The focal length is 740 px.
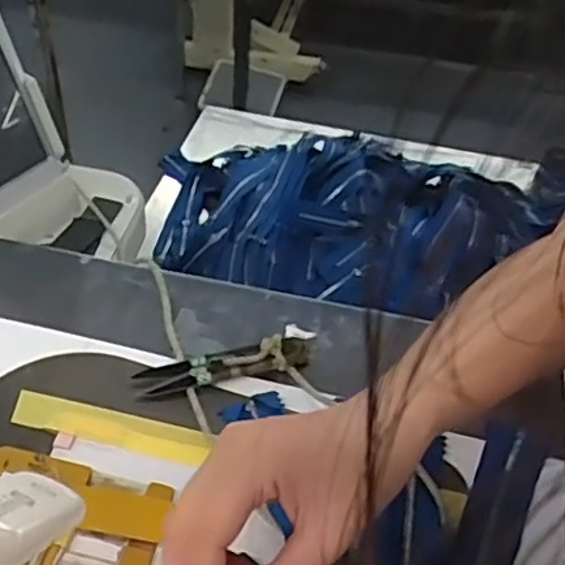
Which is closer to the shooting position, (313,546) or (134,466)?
(313,546)

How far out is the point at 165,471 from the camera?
41.2 centimetres

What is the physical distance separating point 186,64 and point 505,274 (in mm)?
2138

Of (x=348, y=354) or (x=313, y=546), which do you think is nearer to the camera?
(x=313, y=546)

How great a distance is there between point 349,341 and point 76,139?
6.384 ft

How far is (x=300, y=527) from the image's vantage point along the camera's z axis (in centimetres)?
29.5

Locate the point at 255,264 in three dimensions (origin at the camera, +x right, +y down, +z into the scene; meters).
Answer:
(-0.031, -0.019, 0.846)

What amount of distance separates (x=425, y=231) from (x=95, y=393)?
0.544 metres

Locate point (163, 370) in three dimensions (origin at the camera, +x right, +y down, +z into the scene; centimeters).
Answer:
(-7.5, 5.6, 46.1)

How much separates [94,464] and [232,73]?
77.71 inches

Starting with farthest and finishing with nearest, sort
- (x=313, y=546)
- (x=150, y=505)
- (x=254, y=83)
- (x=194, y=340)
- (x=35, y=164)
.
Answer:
(x=254, y=83), (x=35, y=164), (x=194, y=340), (x=150, y=505), (x=313, y=546)

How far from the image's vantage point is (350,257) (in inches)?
33.58

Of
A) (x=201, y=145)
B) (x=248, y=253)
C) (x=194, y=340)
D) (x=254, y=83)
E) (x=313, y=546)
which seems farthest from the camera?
(x=254, y=83)

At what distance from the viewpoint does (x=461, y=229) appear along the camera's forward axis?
912mm

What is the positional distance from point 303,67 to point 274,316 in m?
1.891

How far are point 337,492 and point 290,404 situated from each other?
156 mm

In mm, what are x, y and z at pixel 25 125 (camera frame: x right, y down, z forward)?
(-244, -148, 701)

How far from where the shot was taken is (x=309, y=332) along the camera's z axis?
0.499 metres

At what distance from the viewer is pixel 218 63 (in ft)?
7.625

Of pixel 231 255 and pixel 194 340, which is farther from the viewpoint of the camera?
pixel 231 255

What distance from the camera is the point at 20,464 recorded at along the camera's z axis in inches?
15.80

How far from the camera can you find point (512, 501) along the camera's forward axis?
0.420 meters

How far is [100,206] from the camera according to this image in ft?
2.511
